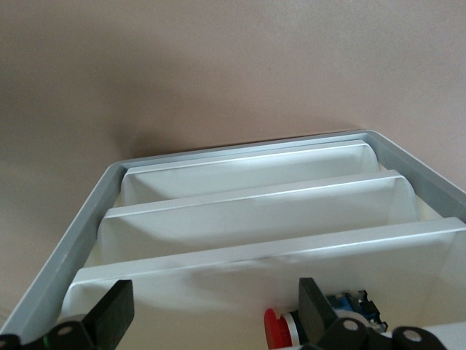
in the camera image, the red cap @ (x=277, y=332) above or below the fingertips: below
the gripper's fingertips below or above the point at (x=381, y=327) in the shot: above
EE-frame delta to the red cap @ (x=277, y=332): 0.039 meters to the right, 0.043 meters down, 0.021 meters forward
